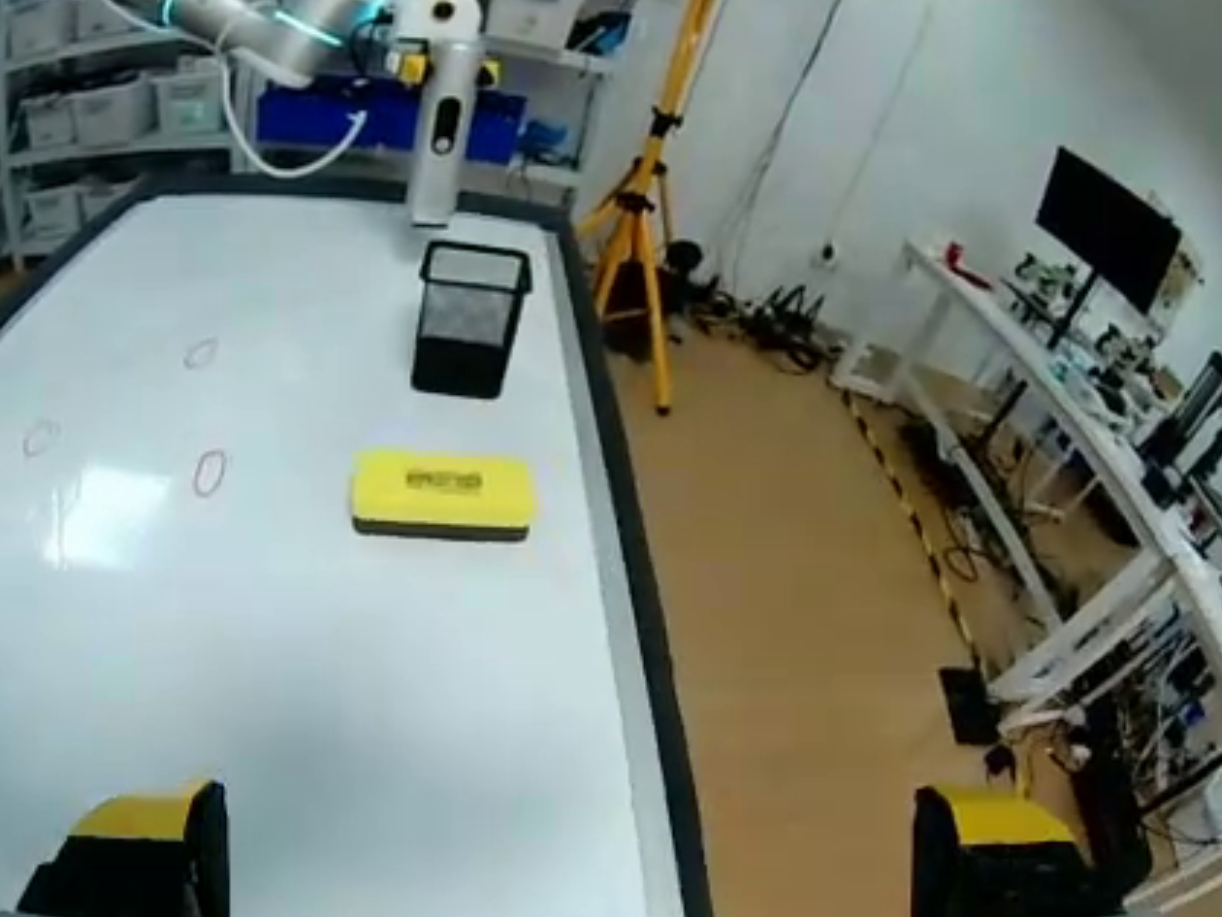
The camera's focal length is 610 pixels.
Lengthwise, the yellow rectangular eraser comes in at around 4.2 inches.
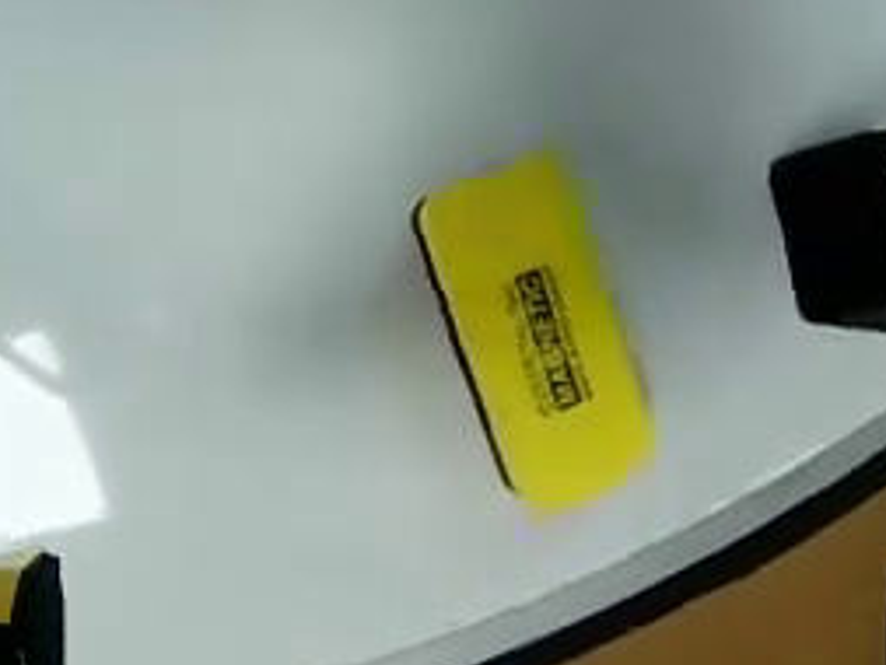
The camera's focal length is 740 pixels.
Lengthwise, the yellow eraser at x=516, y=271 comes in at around 4.4 inches.
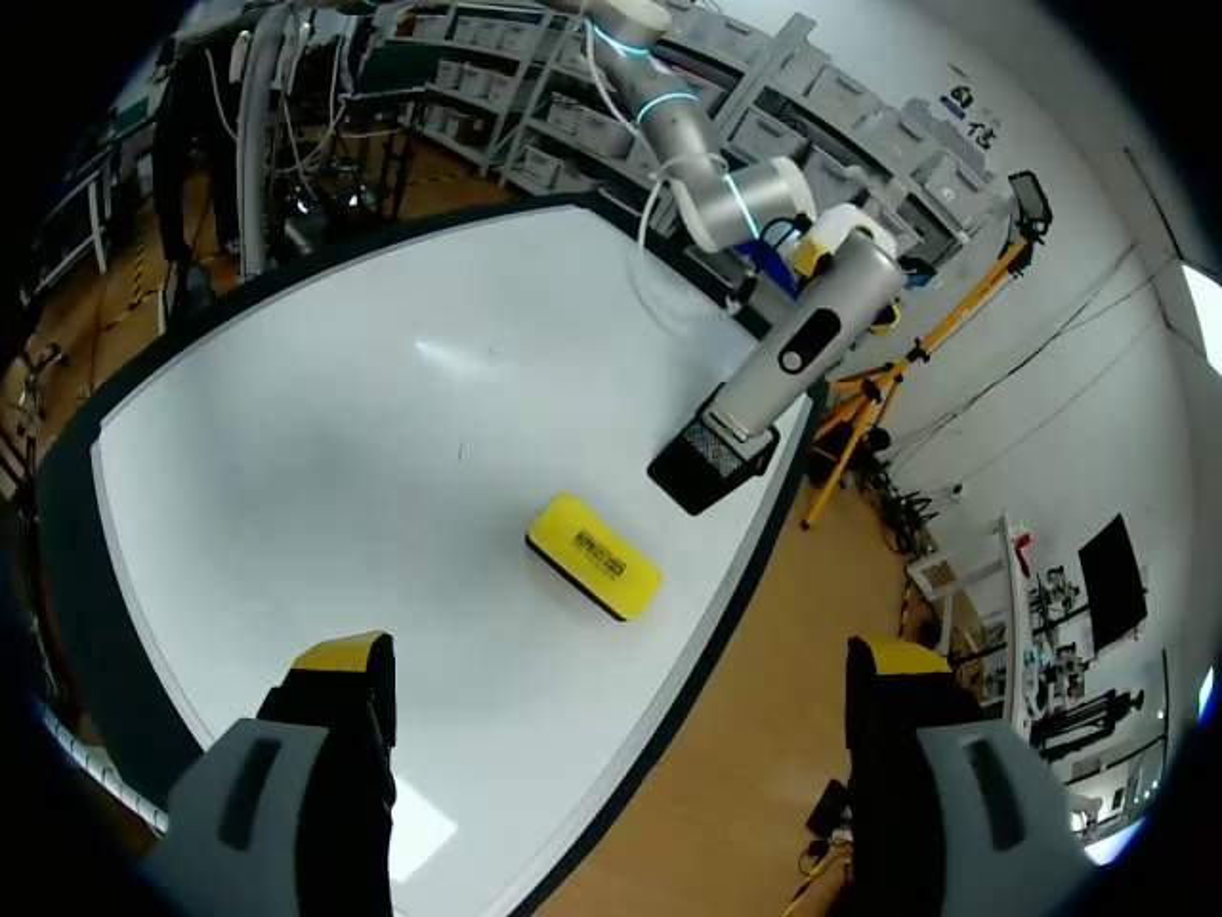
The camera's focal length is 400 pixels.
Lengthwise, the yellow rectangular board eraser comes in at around 4.3 inches.
